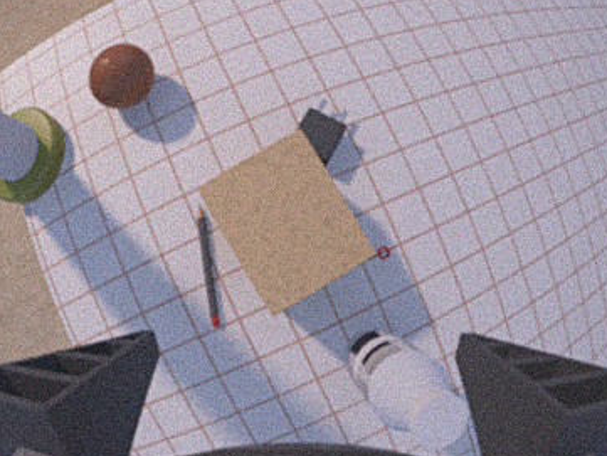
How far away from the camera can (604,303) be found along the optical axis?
1.022ft

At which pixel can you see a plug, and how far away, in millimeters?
[323, 132], 275 millimeters

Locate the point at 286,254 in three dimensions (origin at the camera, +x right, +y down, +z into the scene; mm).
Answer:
(-10, 16, 214)

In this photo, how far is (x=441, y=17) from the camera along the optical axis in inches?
12.55

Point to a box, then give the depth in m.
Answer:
[286,221], 0.216 m

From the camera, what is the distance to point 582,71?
13.16 inches

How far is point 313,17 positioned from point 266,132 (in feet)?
0.41

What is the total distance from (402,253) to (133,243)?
0.22 metres

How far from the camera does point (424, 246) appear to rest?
0.971 feet

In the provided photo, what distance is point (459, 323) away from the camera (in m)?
0.29

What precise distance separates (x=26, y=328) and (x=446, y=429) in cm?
150.6

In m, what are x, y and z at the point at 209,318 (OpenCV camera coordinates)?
(-0.075, 0.071, 0.277)

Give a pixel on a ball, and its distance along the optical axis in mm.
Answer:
[121, 76], 236 mm

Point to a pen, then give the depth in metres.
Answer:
(207, 268), 0.273 metres

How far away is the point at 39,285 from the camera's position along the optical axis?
111.2cm

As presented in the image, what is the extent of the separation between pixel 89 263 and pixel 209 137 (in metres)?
0.15

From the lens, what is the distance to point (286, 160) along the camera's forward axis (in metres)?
0.22

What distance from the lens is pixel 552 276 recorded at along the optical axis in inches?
12.05

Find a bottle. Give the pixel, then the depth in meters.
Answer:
(406, 387), 0.175 meters
